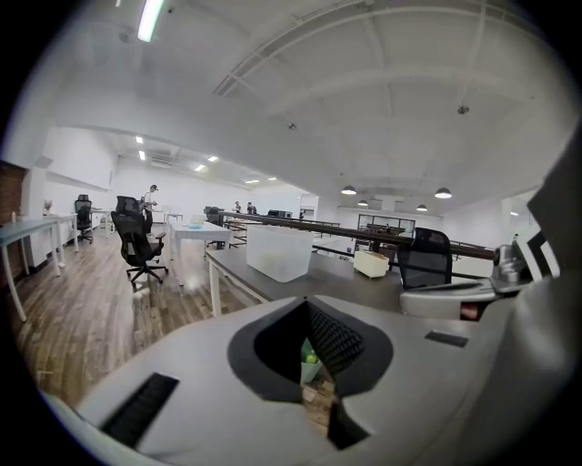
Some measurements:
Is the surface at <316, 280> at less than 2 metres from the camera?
yes
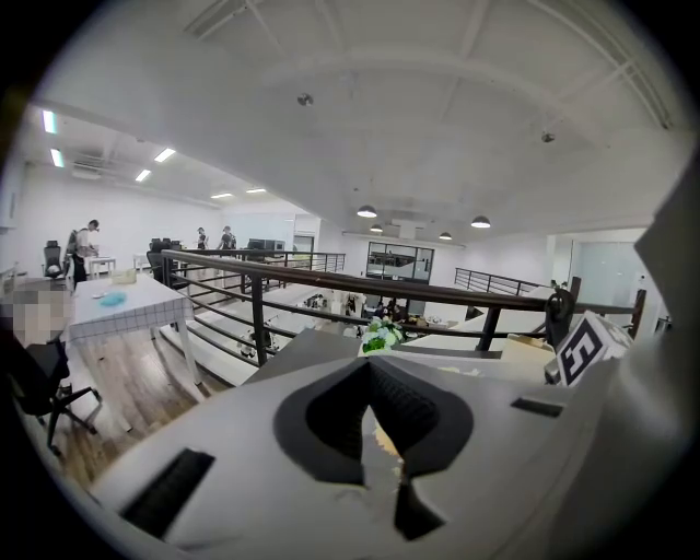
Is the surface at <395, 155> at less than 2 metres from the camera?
no
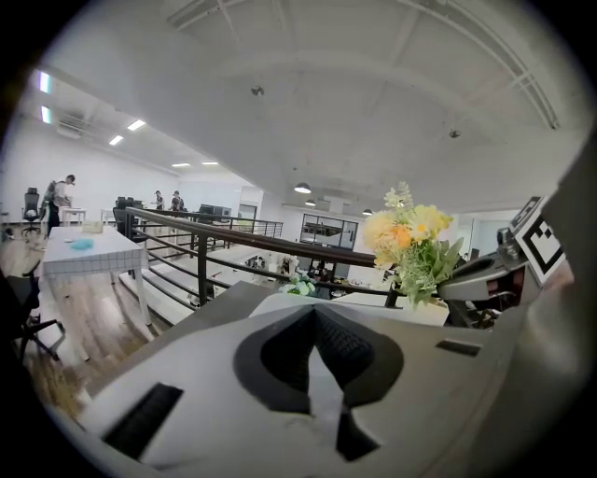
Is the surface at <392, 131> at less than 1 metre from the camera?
no
